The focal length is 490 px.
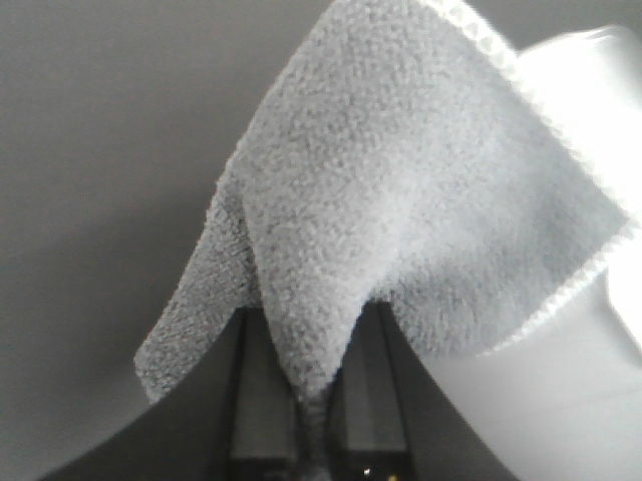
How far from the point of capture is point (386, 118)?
10.4cm

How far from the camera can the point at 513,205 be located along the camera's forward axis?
0.13 meters

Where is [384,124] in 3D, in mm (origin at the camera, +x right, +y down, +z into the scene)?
(16, -20, 104)

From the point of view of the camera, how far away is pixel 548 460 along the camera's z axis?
1.001ft

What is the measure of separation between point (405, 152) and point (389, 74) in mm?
17

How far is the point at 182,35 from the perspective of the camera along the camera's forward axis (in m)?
0.34

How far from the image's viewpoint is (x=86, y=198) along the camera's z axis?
28.7 cm

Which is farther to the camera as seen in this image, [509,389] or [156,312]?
[509,389]

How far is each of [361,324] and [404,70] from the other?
5.3cm

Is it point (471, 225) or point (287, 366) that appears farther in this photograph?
point (471, 225)

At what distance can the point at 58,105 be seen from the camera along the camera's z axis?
301mm

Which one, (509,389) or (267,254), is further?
(509,389)

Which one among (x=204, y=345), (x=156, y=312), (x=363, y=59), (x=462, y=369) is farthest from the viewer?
(x=462, y=369)

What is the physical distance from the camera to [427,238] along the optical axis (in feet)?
0.41

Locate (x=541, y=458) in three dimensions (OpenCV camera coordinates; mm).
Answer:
(141, 147, 304)

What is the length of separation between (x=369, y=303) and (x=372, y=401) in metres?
0.03

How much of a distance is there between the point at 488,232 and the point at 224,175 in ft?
0.23

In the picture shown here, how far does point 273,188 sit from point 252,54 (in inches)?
10.38

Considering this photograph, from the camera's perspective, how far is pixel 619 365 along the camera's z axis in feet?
1.11

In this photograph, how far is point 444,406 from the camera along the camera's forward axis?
0.08m

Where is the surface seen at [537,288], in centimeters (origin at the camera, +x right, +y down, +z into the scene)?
(6.0, 1.9, 13.1)

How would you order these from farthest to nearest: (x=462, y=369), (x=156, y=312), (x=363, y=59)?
1. (x=462, y=369)
2. (x=156, y=312)
3. (x=363, y=59)

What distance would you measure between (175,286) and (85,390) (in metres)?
0.07
